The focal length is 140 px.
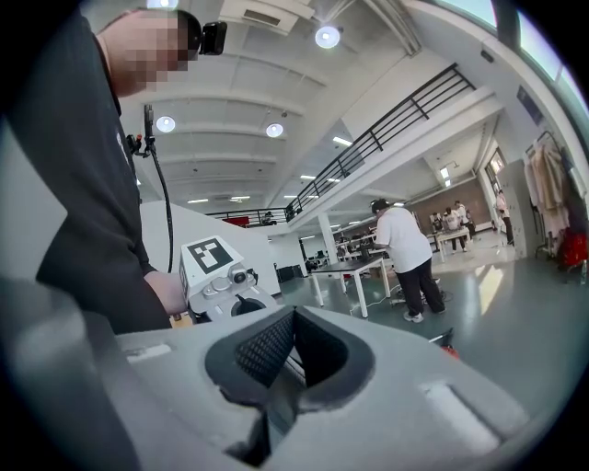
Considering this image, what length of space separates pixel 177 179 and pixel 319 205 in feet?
22.12

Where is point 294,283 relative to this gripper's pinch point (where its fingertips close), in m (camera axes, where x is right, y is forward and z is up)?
(-0.097, 5.679, -2.001)

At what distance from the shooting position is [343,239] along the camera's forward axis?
424.2cm

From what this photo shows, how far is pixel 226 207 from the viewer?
27.086 ft

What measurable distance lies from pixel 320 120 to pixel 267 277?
214.88 inches

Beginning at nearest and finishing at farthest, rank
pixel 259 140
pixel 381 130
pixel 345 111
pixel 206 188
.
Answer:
pixel 381 130
pixel 345 111
pixel 259 140
pixel 206 188

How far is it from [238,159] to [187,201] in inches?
167.68

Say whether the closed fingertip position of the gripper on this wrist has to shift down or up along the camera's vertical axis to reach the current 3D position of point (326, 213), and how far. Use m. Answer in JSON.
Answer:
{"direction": "up", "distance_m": 0.820}

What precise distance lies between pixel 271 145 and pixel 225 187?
138.56 inches

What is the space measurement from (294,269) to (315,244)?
2.02 metres

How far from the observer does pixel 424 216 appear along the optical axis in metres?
5.24

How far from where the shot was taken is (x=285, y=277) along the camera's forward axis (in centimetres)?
694.1

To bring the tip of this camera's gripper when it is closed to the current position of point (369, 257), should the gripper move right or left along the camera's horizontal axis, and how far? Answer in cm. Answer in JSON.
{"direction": "right", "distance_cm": 127.3}

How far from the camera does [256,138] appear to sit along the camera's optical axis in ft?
16.31

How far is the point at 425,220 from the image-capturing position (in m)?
5.22

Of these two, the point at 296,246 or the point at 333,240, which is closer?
the point at 333,240

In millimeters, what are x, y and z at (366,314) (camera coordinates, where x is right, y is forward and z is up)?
(990, 1685, -1102)

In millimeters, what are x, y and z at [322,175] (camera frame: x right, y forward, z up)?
(973, 4883, 2272)

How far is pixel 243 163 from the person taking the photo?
6.00m

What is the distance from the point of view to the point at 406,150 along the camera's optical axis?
204.9 cm

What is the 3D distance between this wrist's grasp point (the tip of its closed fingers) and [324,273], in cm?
240.0

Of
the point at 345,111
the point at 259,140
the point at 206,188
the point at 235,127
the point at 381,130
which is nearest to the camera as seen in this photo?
the point at 381,130

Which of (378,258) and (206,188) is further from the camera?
(206,188)

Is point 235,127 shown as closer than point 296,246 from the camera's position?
Yes

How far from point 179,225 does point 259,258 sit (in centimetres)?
250.3

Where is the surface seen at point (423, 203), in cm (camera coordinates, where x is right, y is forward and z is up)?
(609.4, 517.3, 155.2)

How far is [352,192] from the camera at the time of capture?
3427 mm
